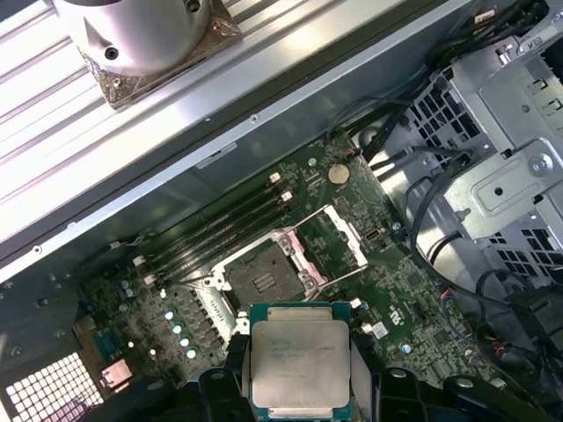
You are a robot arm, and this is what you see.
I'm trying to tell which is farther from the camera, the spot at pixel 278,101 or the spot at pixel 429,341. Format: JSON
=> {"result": "spot at pixel 429,341"}
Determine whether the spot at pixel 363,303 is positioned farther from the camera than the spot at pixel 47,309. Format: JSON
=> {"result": true}
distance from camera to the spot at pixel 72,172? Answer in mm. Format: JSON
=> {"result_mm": 365}
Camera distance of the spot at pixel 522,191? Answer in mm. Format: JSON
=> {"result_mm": 251}
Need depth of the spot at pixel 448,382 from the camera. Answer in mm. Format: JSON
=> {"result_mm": 107}
